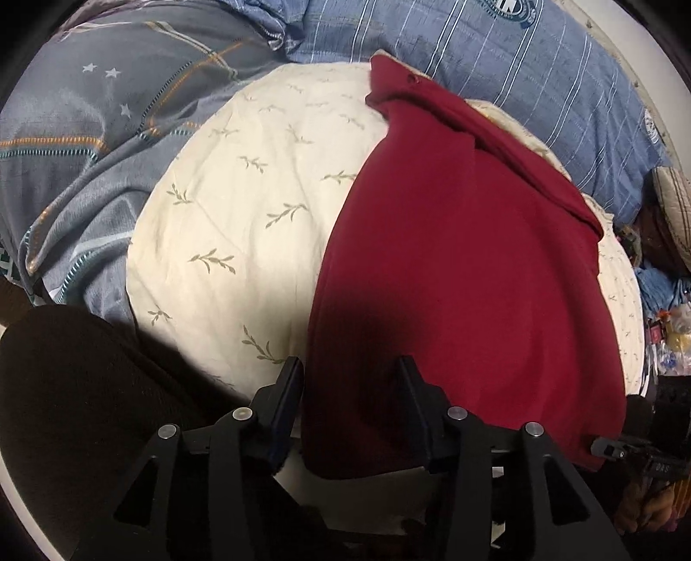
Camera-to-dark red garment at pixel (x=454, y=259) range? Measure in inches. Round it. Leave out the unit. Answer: 6
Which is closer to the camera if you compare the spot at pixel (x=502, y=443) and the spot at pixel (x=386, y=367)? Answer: spot at pixel (x=502, y=443)
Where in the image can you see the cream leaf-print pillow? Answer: (x=241, y=207)
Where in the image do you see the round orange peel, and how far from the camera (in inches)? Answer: no round orange peel in this image
